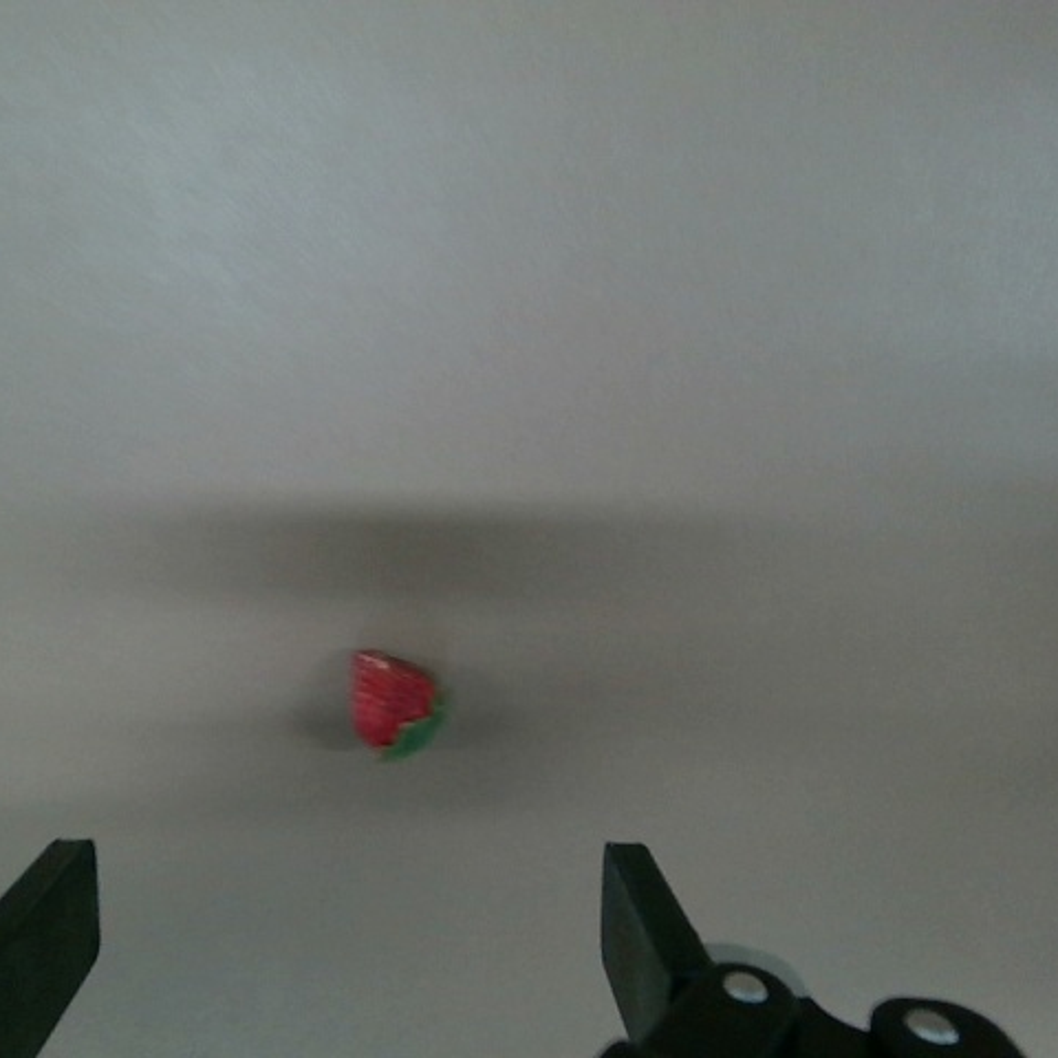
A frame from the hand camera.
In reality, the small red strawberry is 3.0cm wide.
